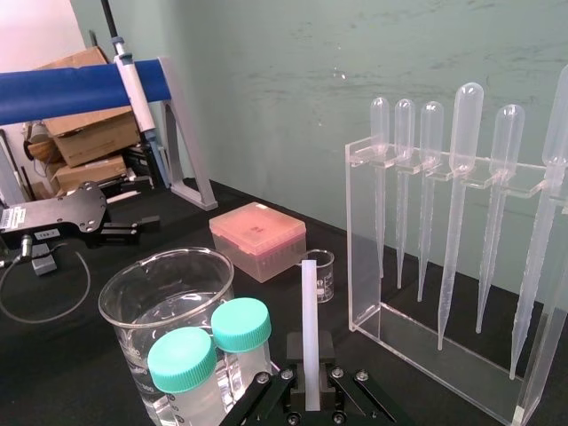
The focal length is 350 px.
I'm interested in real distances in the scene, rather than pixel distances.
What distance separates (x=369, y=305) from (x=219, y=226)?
0.23 m

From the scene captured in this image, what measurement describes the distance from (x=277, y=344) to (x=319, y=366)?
0.21 metres

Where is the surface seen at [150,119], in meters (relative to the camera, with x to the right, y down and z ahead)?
(-0.225, -0.163, 0.572)

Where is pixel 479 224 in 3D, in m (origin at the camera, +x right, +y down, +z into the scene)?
(0.356, 0.012, 0.643)

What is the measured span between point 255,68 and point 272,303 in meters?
0.80

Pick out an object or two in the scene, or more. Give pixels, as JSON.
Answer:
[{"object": "rod", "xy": [308, 329]}]

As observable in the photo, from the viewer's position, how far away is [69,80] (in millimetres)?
522

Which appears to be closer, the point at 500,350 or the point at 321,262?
the point at 500,350

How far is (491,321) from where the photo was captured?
338mm

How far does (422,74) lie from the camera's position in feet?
2.08

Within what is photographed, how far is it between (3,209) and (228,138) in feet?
3.08

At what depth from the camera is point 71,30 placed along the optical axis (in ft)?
7.29

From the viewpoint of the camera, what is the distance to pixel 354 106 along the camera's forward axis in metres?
0.78

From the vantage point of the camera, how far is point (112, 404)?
0.30m

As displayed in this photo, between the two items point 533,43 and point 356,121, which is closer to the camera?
point 533,43

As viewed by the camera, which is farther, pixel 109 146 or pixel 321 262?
pixel 109 146

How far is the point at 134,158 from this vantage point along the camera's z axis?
176.9 cm

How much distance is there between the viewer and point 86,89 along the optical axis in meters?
0.54
